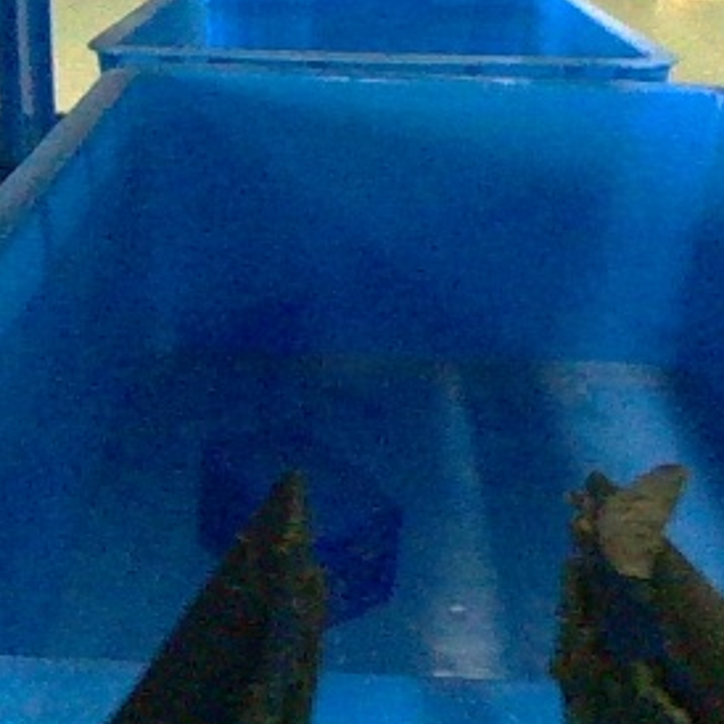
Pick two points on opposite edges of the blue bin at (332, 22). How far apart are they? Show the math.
Actual size: about 32.4 cm
Opposite edges: (125, 18), (633, 29)
Apparent size = sqrt((633 - 125)^2 + (29 - 18)^2) = 508 px
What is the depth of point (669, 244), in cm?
55.7
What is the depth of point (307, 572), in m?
0.090
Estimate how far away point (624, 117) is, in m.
0.536
